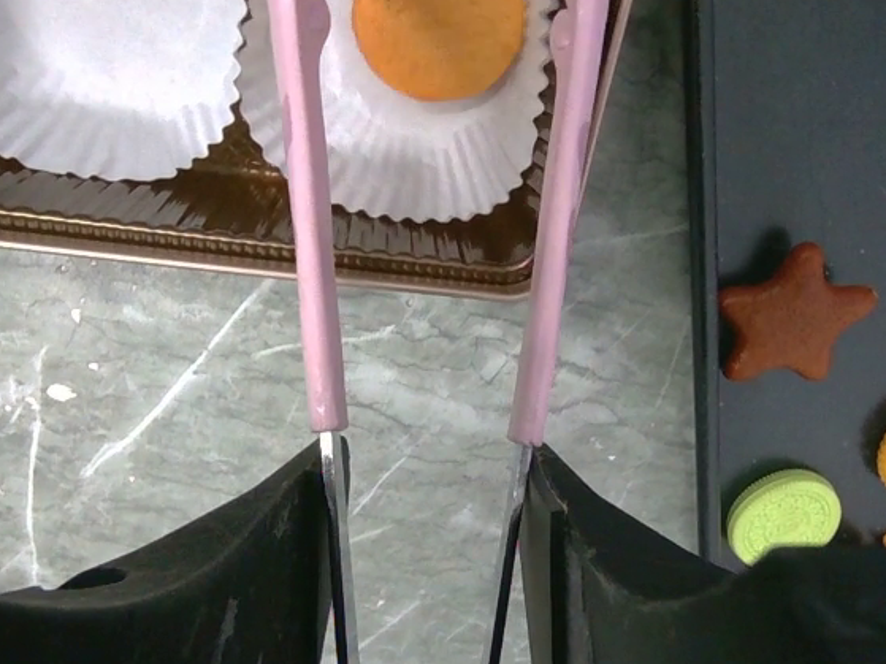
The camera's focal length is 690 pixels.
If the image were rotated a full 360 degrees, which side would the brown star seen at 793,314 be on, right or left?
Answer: right
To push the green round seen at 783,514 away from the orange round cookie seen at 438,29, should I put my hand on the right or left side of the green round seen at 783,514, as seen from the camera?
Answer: left
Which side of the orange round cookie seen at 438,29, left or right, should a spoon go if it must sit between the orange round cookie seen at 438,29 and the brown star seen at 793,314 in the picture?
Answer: right
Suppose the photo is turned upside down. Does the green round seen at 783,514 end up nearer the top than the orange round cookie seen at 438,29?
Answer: yes
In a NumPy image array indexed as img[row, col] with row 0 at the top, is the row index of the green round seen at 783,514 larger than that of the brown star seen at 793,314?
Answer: yes
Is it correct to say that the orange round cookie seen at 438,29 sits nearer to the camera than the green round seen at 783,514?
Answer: yes
